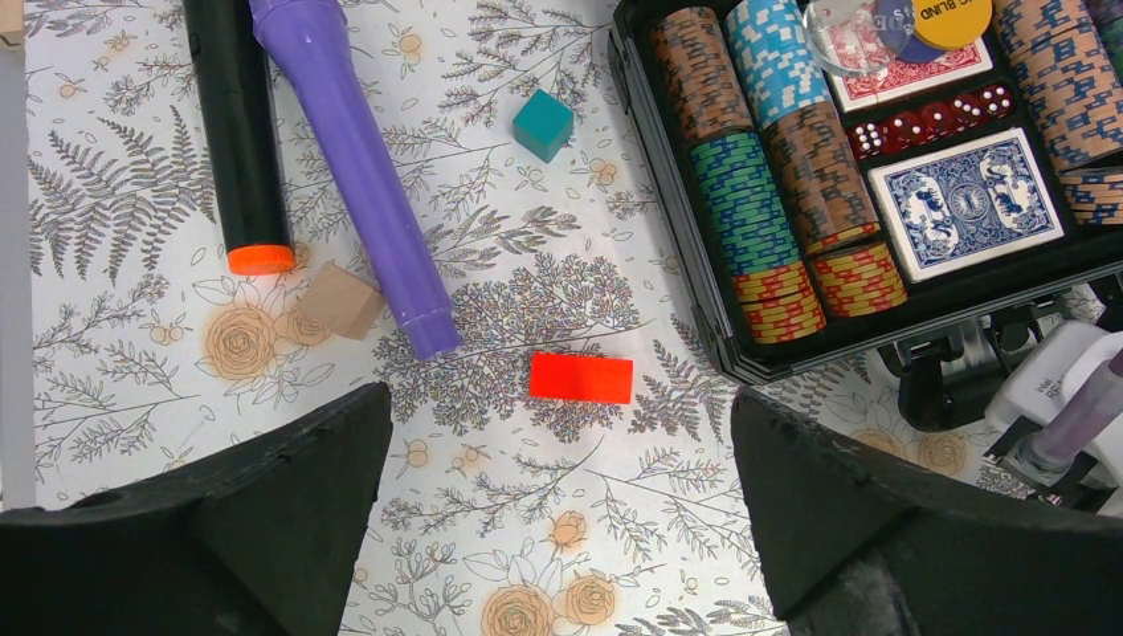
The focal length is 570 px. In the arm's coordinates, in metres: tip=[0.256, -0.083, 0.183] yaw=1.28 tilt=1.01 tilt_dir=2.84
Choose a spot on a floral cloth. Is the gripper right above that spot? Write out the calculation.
Floral cloth: at (559, 526)
Spot straight below the gripper: (554, 399)
Offset right in the picture ~ 0.003 m
Offset up in the picture ~ -0.069 m
Picture right, in the arm's axes = (cos(yaw), sin(yaw)) = (cos(1.28), sin(1.28)) = (0.287, 0.958)
Picture up, in the arm's axes = (-sin(yaw), cos(yaw)) = (-0.958, 0.287)
Move = offset right * picture right + offset up * picture up = 0.003 * (0.287, 0.958) + (-0.069) * (-0.958, 0.287) = (0.067, -0.017) m
Target = tip + move = (0.256, -0.083) + (0.067, -0.017) = (0.323, -0.100) m
Distance to move = sqrt(0.067**2 + (-0.017)**2) = 0.069 m
Lined up (within 0.02 m)? 0.069 >= 0.02, so no
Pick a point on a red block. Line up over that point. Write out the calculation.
Red block: at (583, 378)
Spot straight below the gripper: (554, 399)
Offset right in the picture ~ 0.015 m
Offset up in the picture ~ 0.012 m
Picture right, in the arm's axes = (cos(yaw), sin(yaw)) = (cos(1.28), sin(1.28)) = (0.287, 0.958)
Picture up, in the arm's axes = (-sin(yaw), cos(yaw)) = (-0.958, 0.287)
Move = offset right * picture right + offset up * picture up = 0.015 * (0.287, 0.958) + 0.012 * (-0.958, 0.287) = (-0.007, 0.018) m
Target = tip + move = (0.256, -0.083) + (-0.007, 0.018) = (0.249, -0.065) m
Distance to move = sqrt((-0.007)**2 + 0.018**2) = 0.019 m
Lined up before the move (within 0.02 m)? 0.019 < 0.02, so yes
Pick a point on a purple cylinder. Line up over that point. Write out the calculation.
Purple cylinder: at (298, 25)
Spot straight below the gripper: (554, 399)
Offset right in the picture ~ -0.138 m
Offset up in the picture ~ 0.195 m
Picture right, in the arm's axes = (cos(yaw), sin(yaw)) = (cos(1.28), sin(1.28)) = (0.287, 0.958)
Picture up, in the arm's axes = (-sin(yaw), cos(yaw)) = (-0.958, 0.287)
Move = offset right * picture right + offset up * picture up = -0.138 * (0.287, 0.958) + 0.195 * (-0.958, 0.287) = (-0.226, -0.076) m
Target = tip + move = (0.256, -0.083) + (-0.226, -0.076) = (0.030, -0.159) m
Distance to move = sqrt((-0.226)**2 + (-0.076)**2) = 0.238 m
Lined up before the move (within 0.02 m)? 0.238 >= 0.02, so no
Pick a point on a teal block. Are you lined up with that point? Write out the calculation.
Teal block: at (543, 119)
Spot straight below the gripper: (554, 399)
Offset right in the picture ~ -0.007 m
Offset up in the picture ~ 0.153 m
Picture right, in the arm's axes = (cos(yaw), sin(yaw)) = (cos(1.28), sin(1.28)) = (0.287, 0.958)
Picture up, in the arm's axes = (-sin(yaw), cos(yaw)) = (-0.958, 0.287)
Move = offset right * picture right + offset up * picture up = -0.007 * (0.287, 0.958) + 0.153 * (-0.958, 0.287) = (-0.149, 0.037) m
Target = tip + move = (0.256, -0.083) + (-0.149, 0.037) = (0.107, -0.046) m
Distance to move = sqrt((-0.149)**2 + 0.037**2) = 0.154 m
Lined up (within 0.02 m)? 0.154 >= 0.02, so no
